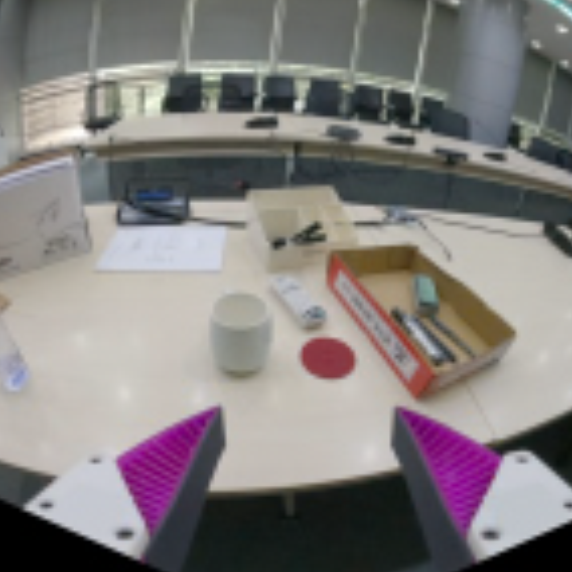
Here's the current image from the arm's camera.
[request] Say the depth of the surface at column 122, row 231. Use m.
[reply] Close to 0.847m.
[request] Could you estimate how far the surface at column 187, row 50 is from the camera in m?
[reply] Somewhere near 4.184m.
[request] Need the camera-distance difference: the surface at column 259, row 70 minus the surface at column 66, row 308. Use m.
[reply] Roughly 4.117m farther from the camera.
[request] Find the depth of the surface at column 227, row 247. Use m.
[reply] Looks like 0.822m.
[request] What is the depth value of the surface at column 219, row 292 in m?
[reply] Around 0.679m.
[request] What's the depth of the surface at column 529, row 215 in this frame in m?
[reply] Maybe 2.819m.
[request] What is the Euclidean distance between the surface at column 259, row 70 and the surface at column 219, row 292 in m?
[reply] Estimated: 5.244m.
[request] how far the surface at column 66, row 308 from the surface at column 122, row 231
Use m.
[reply] About 0.313m apart.
